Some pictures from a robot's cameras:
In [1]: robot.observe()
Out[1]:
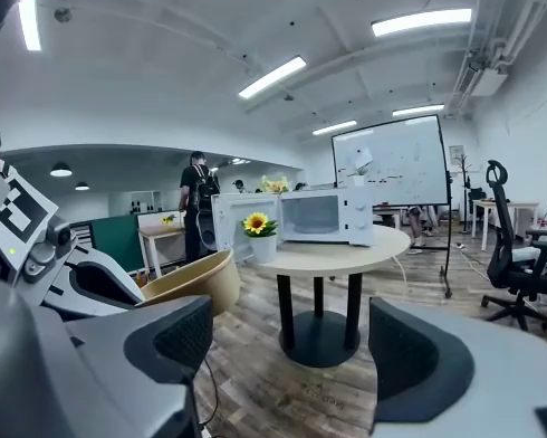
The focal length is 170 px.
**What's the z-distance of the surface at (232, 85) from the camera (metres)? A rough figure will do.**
2.9 meters

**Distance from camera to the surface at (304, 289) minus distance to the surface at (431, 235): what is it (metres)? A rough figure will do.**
-0.7 meters

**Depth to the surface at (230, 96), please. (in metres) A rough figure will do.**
3.3 meters

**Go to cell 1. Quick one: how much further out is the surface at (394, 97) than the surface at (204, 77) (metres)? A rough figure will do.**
0.4 meters

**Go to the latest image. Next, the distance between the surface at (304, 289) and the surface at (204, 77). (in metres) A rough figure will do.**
4.0 meters

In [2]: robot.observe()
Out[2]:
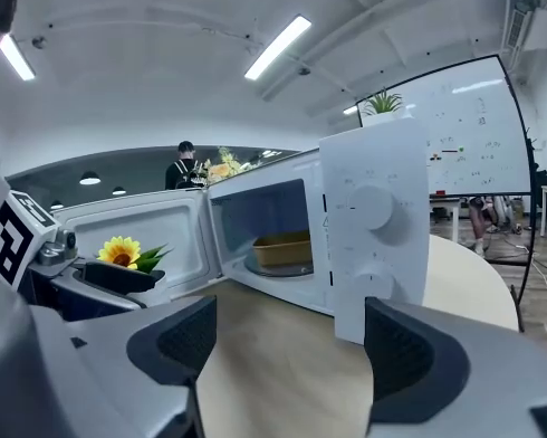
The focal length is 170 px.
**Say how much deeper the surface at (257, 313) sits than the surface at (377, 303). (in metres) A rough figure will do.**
0.2 meters

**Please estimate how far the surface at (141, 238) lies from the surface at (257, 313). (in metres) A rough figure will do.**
0.3 meters

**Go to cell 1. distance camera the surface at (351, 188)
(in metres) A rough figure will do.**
0.6 meters

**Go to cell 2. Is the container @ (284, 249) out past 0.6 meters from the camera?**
no

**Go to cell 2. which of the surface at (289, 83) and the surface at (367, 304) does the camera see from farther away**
the surface at (289, 83)

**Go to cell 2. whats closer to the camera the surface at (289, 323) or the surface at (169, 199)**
the surface at (289, 323)

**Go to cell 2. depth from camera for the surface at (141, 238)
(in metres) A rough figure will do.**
0.3 meters

